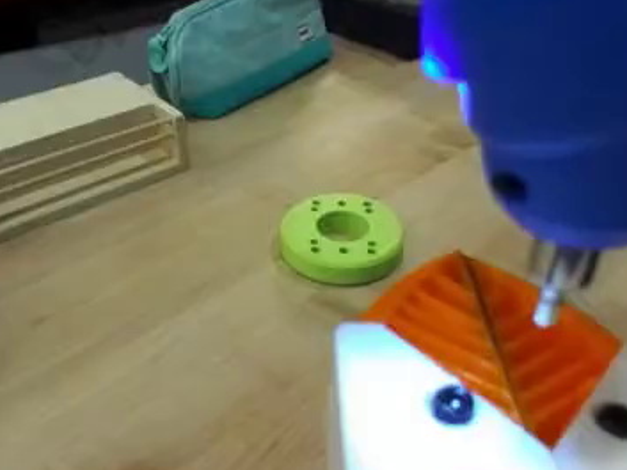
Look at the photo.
Which one is more distant from the lens: the spot at (270, 208) or the spot at (139, 460)?
A) the spot at (139, 460) B) the spot at (270, 208)
B
How far from the camera would you say the spot at (384, 268) is?
A) 936 mm B) 207 mm C) 440 mm
C
Checking: how far is the spot at (501, 229) from my camera right now?
A) 321 mm B) 497 mm
B
